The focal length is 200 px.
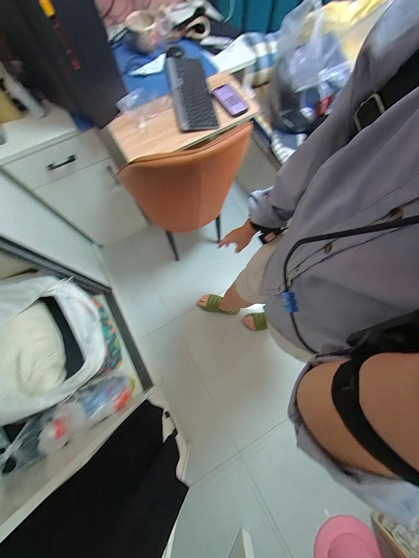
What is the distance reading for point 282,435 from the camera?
3.674 feet

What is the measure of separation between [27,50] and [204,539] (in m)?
2.371

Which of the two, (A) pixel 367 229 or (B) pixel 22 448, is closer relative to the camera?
(A) pixel 367 229

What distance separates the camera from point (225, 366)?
1.270 metres

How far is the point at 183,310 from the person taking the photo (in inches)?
52.50

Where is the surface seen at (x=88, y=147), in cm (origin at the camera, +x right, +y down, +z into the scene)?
(-49.2, -53.2, 80.3)

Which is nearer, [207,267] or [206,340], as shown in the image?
[206,340]

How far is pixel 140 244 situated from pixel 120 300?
528 mm

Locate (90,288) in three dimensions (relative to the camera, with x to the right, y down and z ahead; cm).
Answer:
(-67.5, 5.6, 112.4)

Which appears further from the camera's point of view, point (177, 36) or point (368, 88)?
point (177, 36)

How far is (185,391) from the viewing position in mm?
1207

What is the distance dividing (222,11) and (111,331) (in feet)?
5.637

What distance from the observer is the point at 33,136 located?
748mm

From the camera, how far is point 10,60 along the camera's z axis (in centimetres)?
79.4

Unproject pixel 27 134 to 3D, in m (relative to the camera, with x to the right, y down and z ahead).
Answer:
(-0.688, -0.546, 0.747)

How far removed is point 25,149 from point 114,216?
559 mm

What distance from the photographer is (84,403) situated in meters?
0.787

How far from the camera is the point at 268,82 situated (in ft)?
3.755

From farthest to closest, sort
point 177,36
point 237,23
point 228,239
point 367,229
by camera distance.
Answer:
point 237,23
point 177,36
point 228,239
point 367,229

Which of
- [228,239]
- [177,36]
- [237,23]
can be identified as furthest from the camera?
[237,23]

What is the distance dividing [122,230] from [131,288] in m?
0.429

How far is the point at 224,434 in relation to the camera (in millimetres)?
1145

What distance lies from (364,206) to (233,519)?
5.901 ft
